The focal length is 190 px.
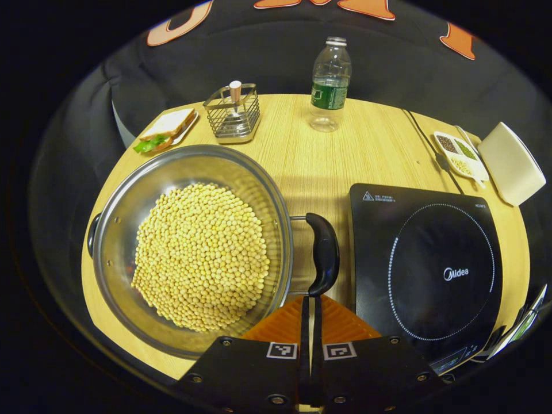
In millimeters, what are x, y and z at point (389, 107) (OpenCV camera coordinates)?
(313, -336, 382)

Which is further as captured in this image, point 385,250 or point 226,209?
point 226,209

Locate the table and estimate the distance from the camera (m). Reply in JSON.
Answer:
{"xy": [340, 154], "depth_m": 0.289}

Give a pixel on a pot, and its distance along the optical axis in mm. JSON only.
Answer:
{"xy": [189, 247], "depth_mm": 226}

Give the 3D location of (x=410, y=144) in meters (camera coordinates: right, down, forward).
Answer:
(0.278, -0.155, 0.293)

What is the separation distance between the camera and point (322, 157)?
0.288 metres

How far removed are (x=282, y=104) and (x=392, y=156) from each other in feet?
1.002

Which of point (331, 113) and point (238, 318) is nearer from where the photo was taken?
point (238, 318)

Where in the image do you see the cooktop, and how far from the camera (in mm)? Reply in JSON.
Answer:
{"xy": [426, 270], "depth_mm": 133}

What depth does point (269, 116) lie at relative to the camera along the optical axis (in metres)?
0.377

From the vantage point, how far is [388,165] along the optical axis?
0.267 m

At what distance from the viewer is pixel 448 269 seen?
0.125m

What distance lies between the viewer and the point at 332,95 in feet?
0.813

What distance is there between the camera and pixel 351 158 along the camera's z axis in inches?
11.07

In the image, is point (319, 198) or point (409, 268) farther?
point (319, 198)

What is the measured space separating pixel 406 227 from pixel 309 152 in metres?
0.209

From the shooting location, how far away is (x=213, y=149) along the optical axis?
219 millimetres

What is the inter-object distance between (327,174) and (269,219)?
127 millimetres

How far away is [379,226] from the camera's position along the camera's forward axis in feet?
0.544

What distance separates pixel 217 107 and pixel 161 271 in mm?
295
